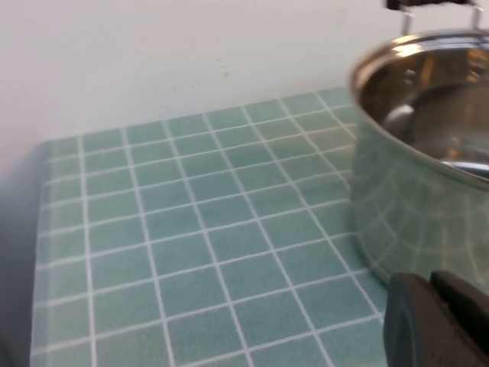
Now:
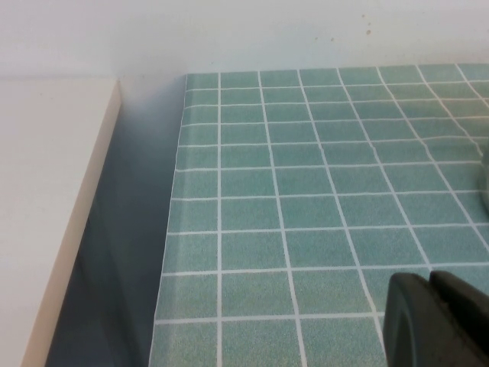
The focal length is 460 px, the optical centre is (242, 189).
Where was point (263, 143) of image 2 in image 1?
[135, 214]
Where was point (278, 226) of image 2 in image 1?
[159, 316]
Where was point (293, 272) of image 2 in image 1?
out of view
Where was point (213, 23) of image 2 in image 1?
[62, 85]
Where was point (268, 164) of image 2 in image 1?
[142, 240]
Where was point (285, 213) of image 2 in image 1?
[165, 299]
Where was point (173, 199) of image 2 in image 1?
[36, 305]
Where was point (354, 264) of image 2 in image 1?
[241, 347]
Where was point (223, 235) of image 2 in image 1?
[98, 340]
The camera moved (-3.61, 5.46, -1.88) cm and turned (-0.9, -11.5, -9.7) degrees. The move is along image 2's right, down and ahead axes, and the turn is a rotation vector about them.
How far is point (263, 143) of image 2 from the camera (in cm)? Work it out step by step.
In image 1: (135, 214)
Lens distortion: small
Without the rotation = (135, 214) rotated by (0.9, 11.5, 9.7) degrees = (227, 196)
Shift in y = 196 − 143 = 53 px
Pixels from centre = 196 − 189 = 7 px
Depth = (focal length × move down − pixels from centre × move ahead) / shift = (460 × 5.46 − 7 × (-1.88)) / 53 = (2511.6 − (-13.16)) / 53 = 2524.76 / 53 = 47.6 cm
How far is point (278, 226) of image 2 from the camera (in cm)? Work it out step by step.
In image 1: (159, 316)
Lens distortion: small
Without the rotation = (159, 316) rotated by (0.9, 11.5, 9.7) degrees = (233, 298)
Shift in y = 298 − 226 = 72 px
Pixels from centre = 298 − 189 = 109 px
Depth = (focal length × move down − pixels from centre × move ahead) / shift = (460 × 5.46 − 109 × (-1.88)) / 72 = (2511.6 − (-204.92)) / 72 = 2716.52 / 72 = 37.7 cm
